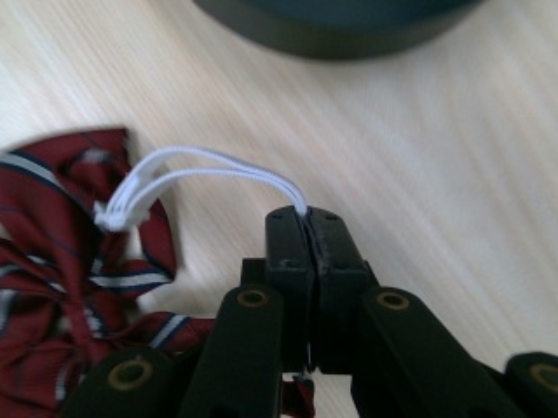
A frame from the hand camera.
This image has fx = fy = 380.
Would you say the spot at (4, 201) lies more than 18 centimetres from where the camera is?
No
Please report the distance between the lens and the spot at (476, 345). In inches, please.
Around 6.0 inches.
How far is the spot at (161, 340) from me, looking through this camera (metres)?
About 0.130 metres.
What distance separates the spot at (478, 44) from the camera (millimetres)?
147 millimetres from the camera.
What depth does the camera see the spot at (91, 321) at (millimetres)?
Maybe 123 millimetres.
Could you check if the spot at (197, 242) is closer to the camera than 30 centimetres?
Yes
